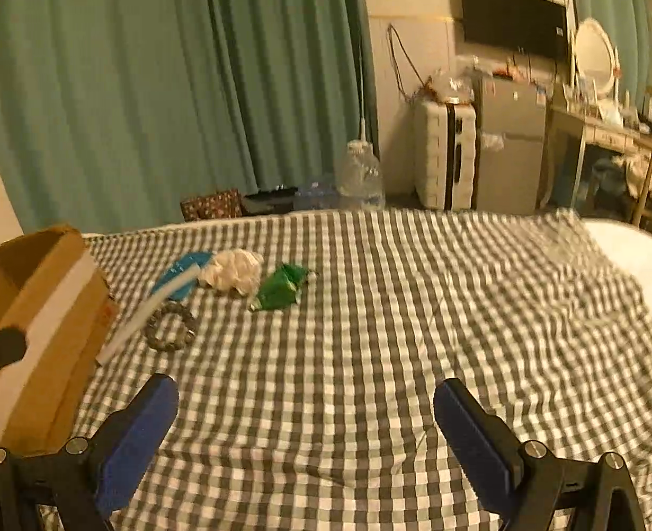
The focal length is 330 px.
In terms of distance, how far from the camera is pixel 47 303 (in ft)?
0.787

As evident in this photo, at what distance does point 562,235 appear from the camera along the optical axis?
1.352 feet

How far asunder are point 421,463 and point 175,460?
0.667 feet

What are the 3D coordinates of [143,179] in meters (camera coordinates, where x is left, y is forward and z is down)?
(0.716, 1.124, -0.352)

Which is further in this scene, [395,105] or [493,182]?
[395,105]

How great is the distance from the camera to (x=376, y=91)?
5.572 ft

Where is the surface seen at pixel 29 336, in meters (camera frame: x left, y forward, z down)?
(0.276, 0.205, 0.061)

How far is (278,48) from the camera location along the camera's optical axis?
5.350 ft

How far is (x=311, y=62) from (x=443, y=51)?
0.774 meters

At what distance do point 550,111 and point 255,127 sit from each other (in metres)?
1.823

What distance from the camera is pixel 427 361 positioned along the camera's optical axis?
11.23 inches

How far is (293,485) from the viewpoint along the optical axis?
0.205 meters

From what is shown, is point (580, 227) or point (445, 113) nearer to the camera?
point (580, 227)

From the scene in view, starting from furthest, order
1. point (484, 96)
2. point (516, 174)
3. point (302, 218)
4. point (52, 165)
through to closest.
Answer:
point (516, 174), point (484, 96), point (52, 165), point (302, 218)

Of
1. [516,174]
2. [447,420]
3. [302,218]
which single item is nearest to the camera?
[447,420]

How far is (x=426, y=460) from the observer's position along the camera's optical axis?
0.679 feet

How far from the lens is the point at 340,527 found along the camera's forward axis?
0.176m

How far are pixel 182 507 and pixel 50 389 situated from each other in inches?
7.03

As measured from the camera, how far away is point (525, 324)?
289 mm

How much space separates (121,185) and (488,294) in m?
1.158

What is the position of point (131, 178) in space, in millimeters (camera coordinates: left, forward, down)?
(714, 1027, -334)

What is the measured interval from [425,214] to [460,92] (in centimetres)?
126.5

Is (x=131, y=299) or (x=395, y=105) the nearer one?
(x=131, y=299)
